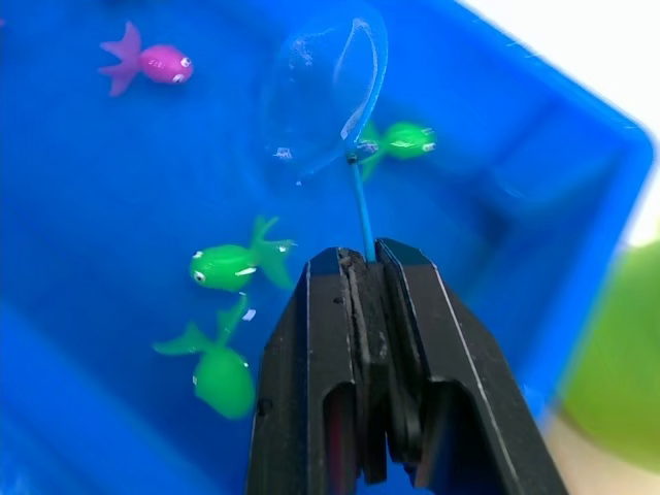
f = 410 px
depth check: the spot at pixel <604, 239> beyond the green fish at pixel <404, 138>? no
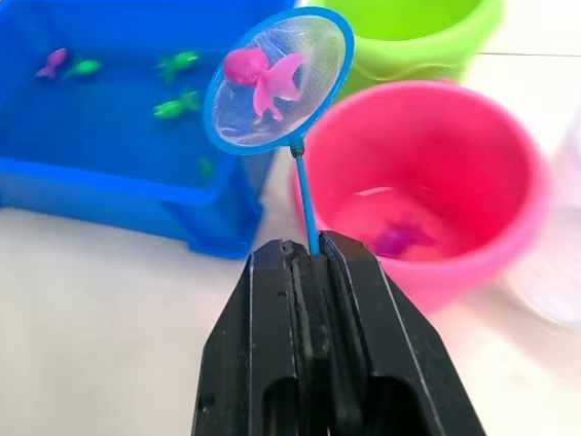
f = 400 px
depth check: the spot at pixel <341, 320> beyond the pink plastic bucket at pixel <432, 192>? no
